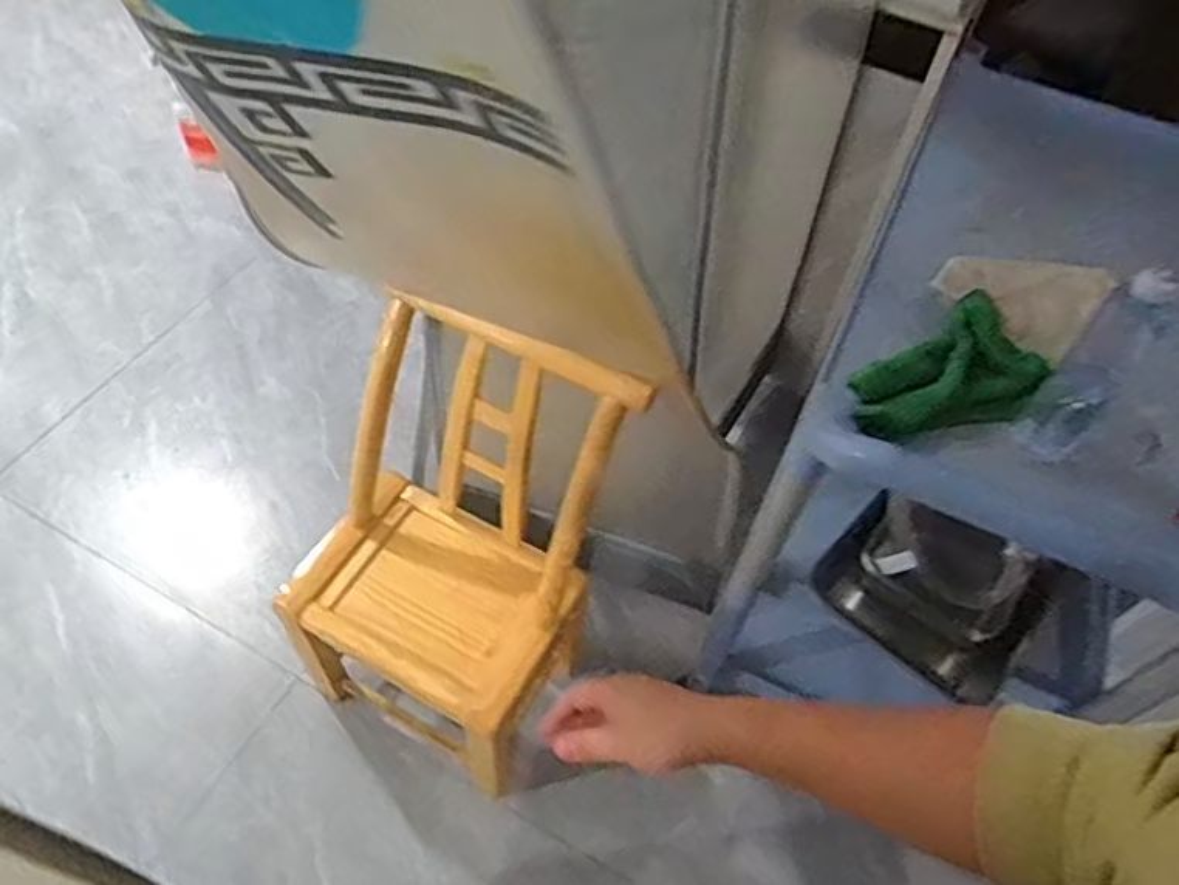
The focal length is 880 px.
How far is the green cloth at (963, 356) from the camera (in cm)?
102.7
